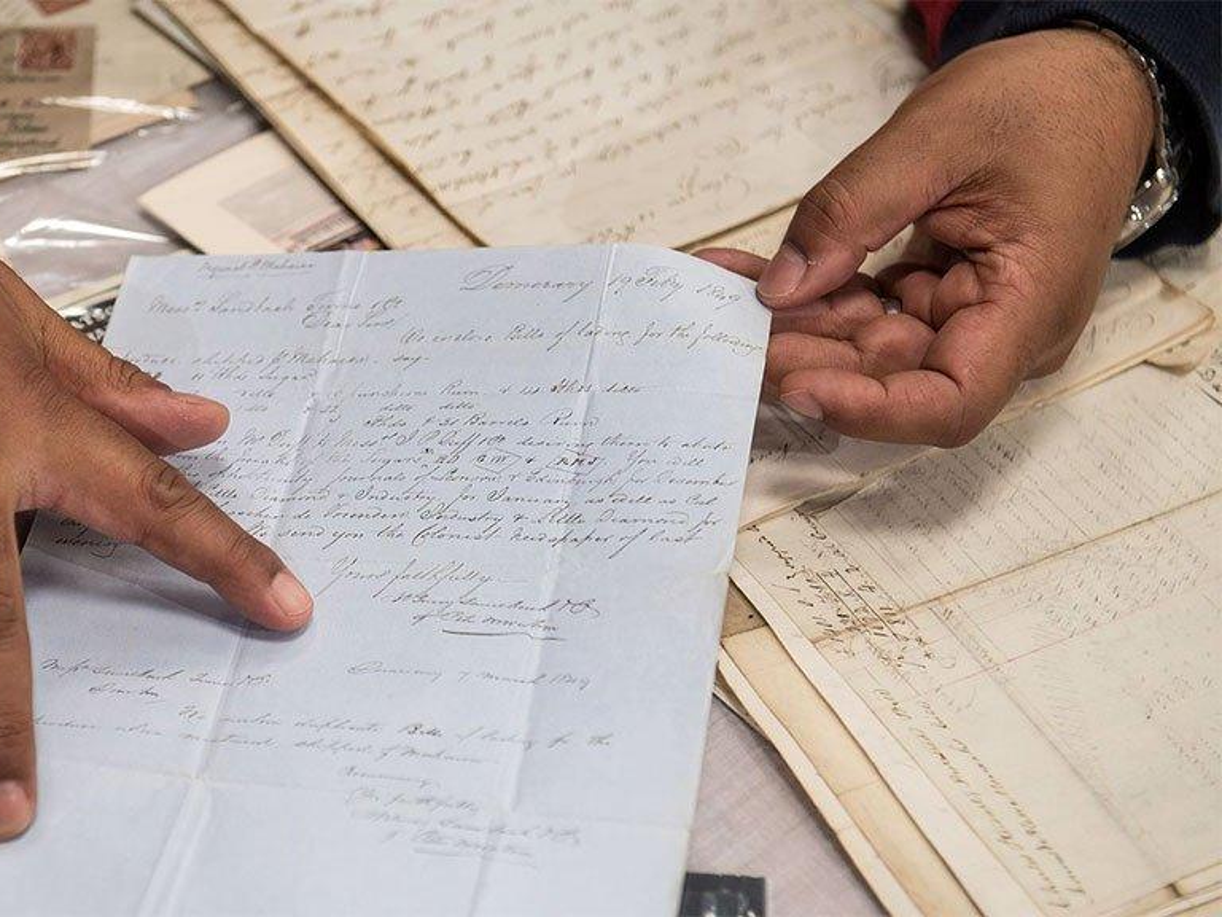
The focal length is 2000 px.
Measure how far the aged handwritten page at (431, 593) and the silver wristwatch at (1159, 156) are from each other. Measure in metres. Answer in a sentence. The actual distance between the aged handwritten page at (431, 593) and the silver wristwatch at (1159, 156) is close to 0.296 metres.
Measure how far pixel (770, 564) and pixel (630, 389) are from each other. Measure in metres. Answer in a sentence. The actual distance between pixel (770, 564) and pixel (630, 389) is close to 0.067 metres.
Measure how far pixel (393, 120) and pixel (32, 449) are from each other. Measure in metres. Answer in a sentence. The actual distance between pixel (393, 120) and pixel (32, 449) is close to 0.231 metres.
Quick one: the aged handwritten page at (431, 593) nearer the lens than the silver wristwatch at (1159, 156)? Yes
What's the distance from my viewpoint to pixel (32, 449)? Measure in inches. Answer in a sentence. In this image, the depth of pixel (32, 449) is roughly 22.7 inches.
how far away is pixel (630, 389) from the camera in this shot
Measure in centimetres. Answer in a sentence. Looking through the camera, pixel (630, 389) is about 60.0 centimetres away.
